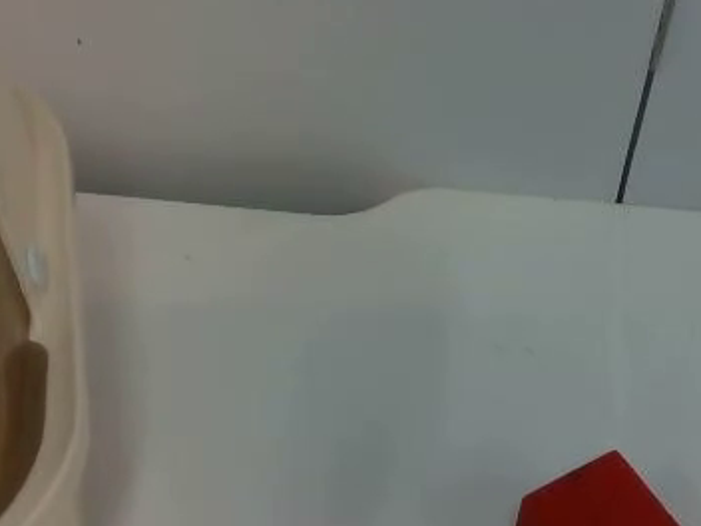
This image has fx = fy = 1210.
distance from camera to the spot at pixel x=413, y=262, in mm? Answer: 668 millimeters
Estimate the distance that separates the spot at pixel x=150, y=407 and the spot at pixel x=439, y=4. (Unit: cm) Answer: 24.3 centimeters
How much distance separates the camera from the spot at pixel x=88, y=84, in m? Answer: 0.674 meters
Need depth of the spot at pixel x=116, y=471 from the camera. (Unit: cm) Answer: 57.5 centimeters
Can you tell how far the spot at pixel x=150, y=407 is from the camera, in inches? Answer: 23.6 inches
